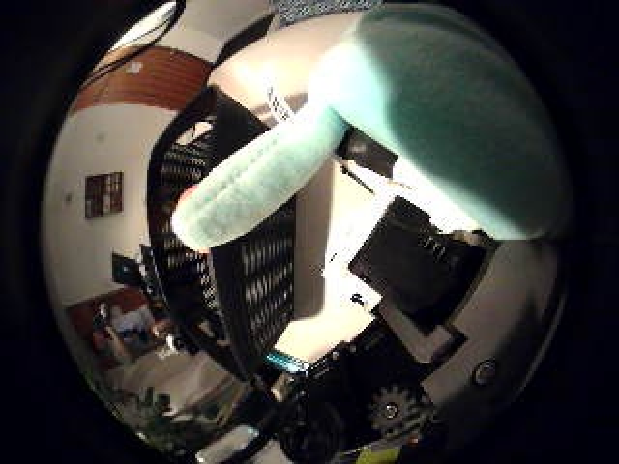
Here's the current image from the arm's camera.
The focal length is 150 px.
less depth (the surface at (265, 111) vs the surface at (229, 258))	the surface at (229, 258)
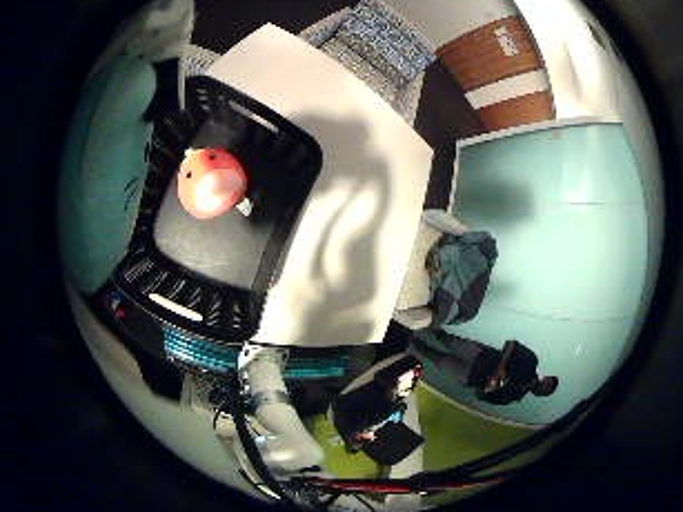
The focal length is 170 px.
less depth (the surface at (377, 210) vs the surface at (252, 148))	the surface at (252, 148)
